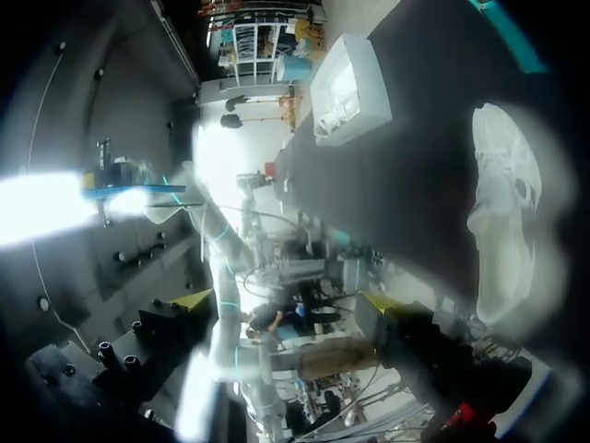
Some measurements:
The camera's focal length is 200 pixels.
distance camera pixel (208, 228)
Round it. 0.55m, roughly.
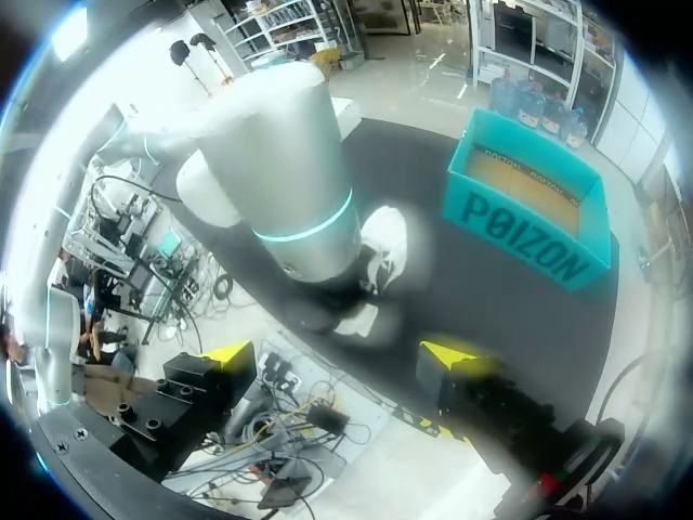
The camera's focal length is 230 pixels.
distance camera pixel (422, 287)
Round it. 0.45m, roughly.
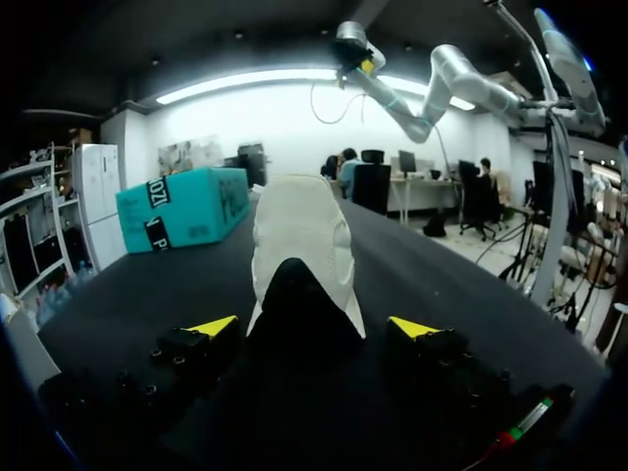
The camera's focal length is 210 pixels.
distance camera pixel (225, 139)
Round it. 2.81m, roughly.
